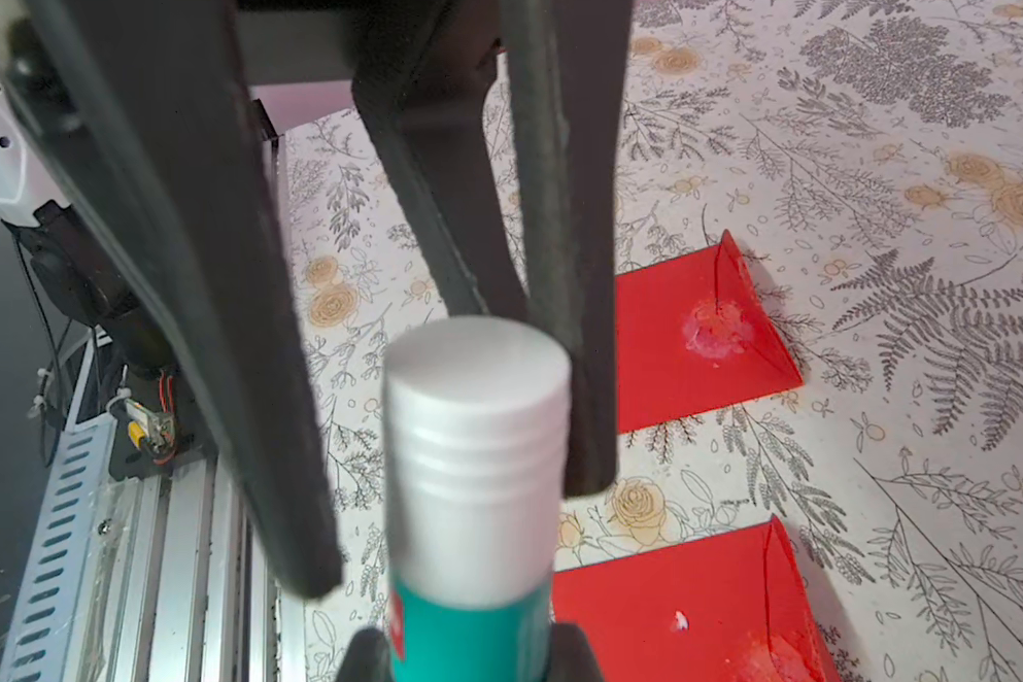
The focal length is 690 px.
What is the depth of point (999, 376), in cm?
35.5
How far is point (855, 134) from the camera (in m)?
0.50
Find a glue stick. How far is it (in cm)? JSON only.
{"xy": [478, 377], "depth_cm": 7.2}
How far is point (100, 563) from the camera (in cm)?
40.7
